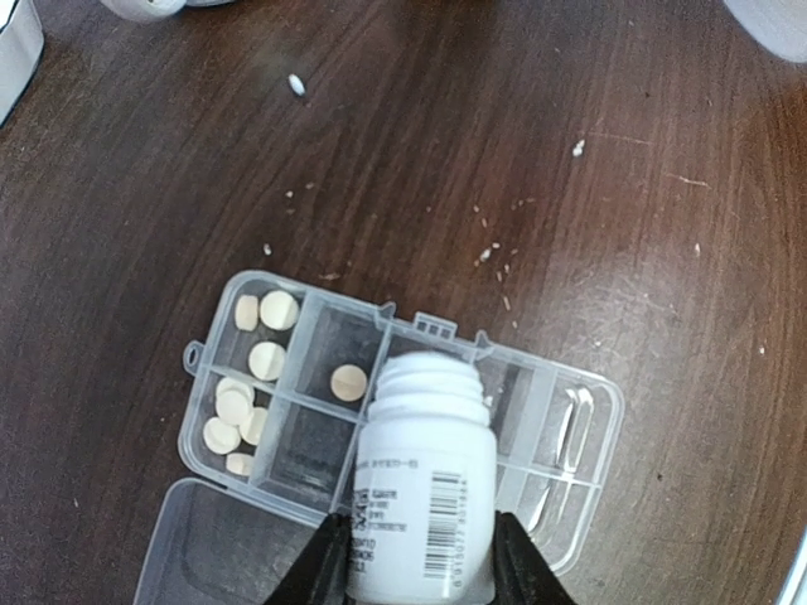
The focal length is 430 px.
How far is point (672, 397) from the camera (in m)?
0.14
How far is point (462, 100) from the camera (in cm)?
15.3
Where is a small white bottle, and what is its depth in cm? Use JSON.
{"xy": [423, 492], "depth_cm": 7.8}
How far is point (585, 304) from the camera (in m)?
0.14
